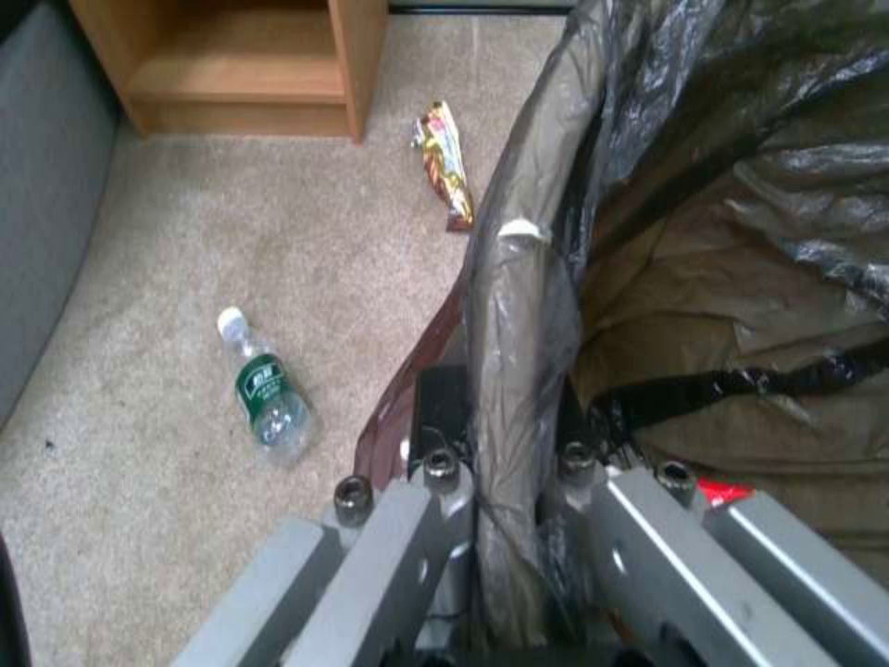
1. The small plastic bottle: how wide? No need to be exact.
about 0.06 m
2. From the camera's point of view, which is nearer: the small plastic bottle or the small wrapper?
the small plastic bottle
